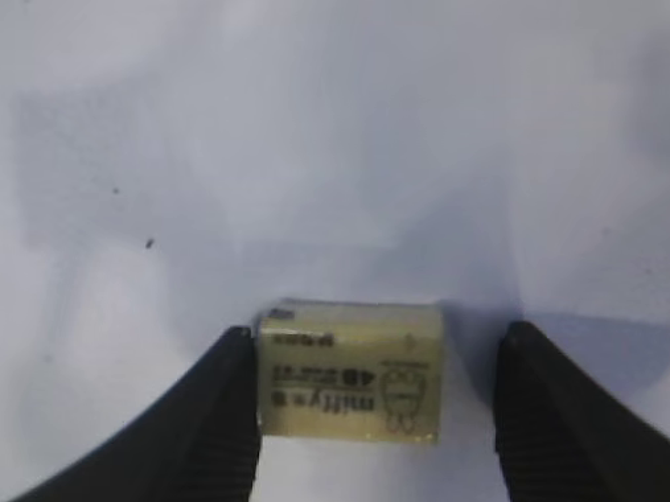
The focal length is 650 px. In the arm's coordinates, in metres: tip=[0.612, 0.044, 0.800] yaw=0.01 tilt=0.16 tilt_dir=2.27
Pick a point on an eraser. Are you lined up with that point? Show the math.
Eraser: at (348, 389)
Going straight down, the gripper lands at: (374, 343)
Error right in the picture: about -0.003 m
Error up in the picture: about -0.004 m
Picture right, in the arm's axes = (cos(yaw), sin(yaw)) = (cos(0.01), sin(0.01)) = (1.000, 0.010)
Picture up, in the arm's axes = (-sin(yaw), cos(yaw)) = (-0.010, 1.000)
Move = error right * picture right + error up * picture up = -0.003 * (1.000, 0.010) + (-0.004) * (-0.010, 1.000) = (-0.003, -0.004) m
New position = tip + move = (0.612, 0.044) + (-0.003, -0.004) = (0.609, 0.040) m
Distance to move = sqrt((-0.003)^2 + (-0.004)^2) = 0.005 m
Lined up (within 0.02 m)? 0.005 < 0.02, so yes
